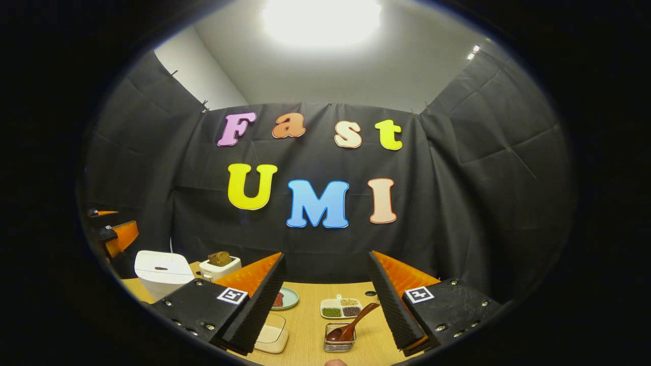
Question: Work out how far the surface at [420, 118] is from the camera's viewpoint. [mm] No need to be exact.
Answer: 1195 mm.

Question: Which is farther from the spot the photo was taken from, the surface at [365, 84] or the surface at [416, 198]?
Answer: The surface at [365, 84].

Question: What is the distance between the camera and the surface at [224, 174], in mm? No need to be exact.
Answer: 932 mm.

